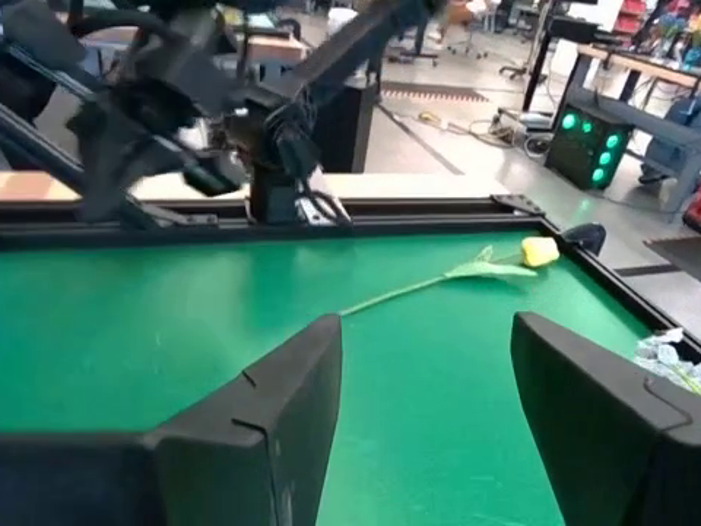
Input: How far off is the point at (83, 260) from whoever took this picture (cm)? A rough figure will do. Don't use digits.
Output: forty-eight centimetres
Input: i need the depth for the point at (192, 149)
Answer in cm. A rough figure will do. Don't use digits.
Output: thirty-nine centimetres
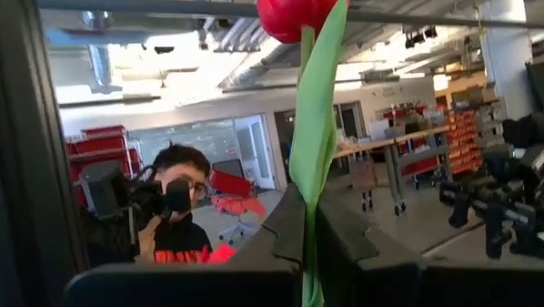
Input: How far off is the point at (310, 194) from whoever took this picture (cm)? A rough figure will do. Don't use digits.
Output: nine centimetres
Input: i need the depth for the point at (236, 138)
Answer in cm. A rough figure will do. Don't use digits.
Output: five hundred ninety-five centimetres
